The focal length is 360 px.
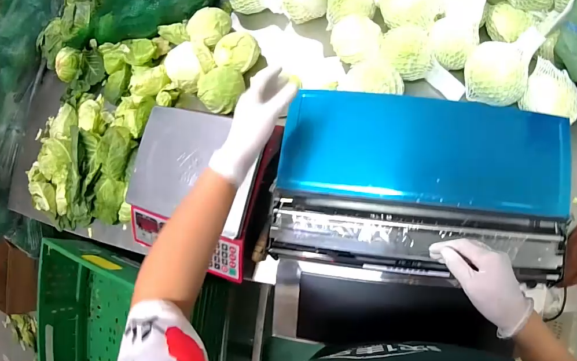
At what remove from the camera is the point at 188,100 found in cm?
87.4

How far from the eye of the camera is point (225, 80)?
74.4cm

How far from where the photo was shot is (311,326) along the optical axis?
0.60 m

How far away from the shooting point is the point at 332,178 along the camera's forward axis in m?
0.57

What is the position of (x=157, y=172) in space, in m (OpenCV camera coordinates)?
(-0.281, -0.018, 0.727)

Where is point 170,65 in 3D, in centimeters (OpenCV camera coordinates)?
(-28.8, -26.8, 78.5)

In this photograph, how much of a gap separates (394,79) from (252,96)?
12.31 inches

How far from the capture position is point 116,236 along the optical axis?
2.862ft

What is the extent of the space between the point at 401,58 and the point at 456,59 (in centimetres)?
11.8

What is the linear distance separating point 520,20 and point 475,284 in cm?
58.2

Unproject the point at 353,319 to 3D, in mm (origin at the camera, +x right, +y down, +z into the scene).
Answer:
(108, 243, 584)

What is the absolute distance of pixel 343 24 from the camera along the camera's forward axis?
70.6 centimetres

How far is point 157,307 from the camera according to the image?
363 mm

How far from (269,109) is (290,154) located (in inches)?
5.71

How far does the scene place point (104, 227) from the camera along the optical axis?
87.5 cm

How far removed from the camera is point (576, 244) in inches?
21.30

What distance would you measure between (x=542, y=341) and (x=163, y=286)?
44.5 cm
